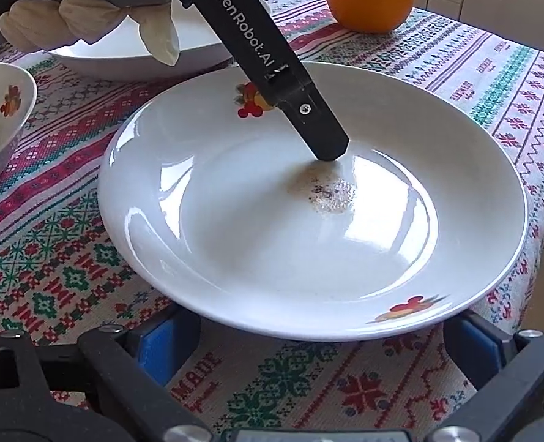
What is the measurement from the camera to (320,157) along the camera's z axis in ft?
0.637

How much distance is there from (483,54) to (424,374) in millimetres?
334

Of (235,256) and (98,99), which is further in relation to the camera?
(98,99)

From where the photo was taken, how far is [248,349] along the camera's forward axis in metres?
0.158

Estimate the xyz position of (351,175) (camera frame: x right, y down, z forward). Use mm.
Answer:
(34, -20, 195)

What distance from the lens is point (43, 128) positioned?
261mm

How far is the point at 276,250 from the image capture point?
168 mm

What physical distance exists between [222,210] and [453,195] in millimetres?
95

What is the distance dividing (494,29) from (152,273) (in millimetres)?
1041

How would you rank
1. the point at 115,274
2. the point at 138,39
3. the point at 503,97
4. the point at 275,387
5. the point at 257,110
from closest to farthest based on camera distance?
the point at 275,387, the point at 115,274, the point at 257,110, the point at 503,97, the point at 138,39

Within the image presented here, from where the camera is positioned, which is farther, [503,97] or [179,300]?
[503,97]

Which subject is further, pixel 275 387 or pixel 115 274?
pixel 115 274

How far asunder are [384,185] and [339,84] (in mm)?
65

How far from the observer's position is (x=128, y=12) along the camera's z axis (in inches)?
7.53

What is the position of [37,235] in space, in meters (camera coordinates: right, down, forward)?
(-0.111, 0.008, 0.196)

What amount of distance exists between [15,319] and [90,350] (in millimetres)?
104

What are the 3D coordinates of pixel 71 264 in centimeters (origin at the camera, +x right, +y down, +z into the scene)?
(-8.7, 1.9, 18.4)

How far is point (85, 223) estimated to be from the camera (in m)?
0.202

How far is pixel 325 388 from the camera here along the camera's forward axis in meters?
0.147

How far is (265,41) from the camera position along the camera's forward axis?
0.157 m

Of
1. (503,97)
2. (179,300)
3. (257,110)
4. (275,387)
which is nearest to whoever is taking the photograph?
(179,300)

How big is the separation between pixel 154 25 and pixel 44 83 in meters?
0.168

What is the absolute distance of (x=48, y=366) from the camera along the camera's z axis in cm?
8.7
